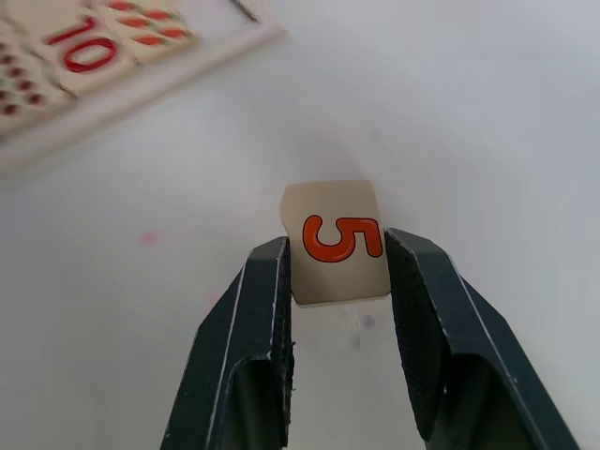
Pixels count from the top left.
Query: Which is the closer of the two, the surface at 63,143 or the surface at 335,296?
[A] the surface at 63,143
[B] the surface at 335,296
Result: B
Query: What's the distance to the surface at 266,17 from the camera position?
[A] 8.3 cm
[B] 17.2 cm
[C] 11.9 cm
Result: B
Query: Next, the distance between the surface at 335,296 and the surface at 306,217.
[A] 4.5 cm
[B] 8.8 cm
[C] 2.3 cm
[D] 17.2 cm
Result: C
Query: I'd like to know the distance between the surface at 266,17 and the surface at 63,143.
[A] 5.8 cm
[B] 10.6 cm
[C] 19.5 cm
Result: B
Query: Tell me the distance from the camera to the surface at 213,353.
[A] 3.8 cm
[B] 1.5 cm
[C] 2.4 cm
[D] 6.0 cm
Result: D
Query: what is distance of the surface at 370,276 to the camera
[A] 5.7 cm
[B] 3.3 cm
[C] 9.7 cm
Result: C
